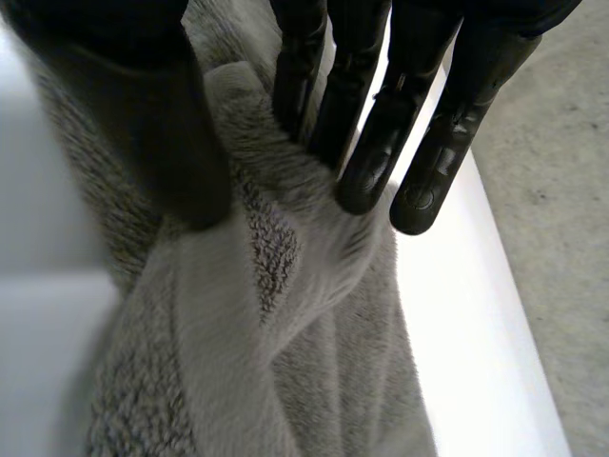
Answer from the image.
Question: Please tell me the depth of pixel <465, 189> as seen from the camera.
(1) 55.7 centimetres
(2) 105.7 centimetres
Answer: 1

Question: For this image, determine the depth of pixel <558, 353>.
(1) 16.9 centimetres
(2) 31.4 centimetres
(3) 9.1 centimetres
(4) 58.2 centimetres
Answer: 4

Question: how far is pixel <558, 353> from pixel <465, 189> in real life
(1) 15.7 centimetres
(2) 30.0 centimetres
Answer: 2

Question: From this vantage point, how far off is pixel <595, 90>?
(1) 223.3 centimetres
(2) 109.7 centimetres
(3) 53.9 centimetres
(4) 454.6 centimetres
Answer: 3

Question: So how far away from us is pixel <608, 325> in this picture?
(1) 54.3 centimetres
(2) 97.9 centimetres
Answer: 1

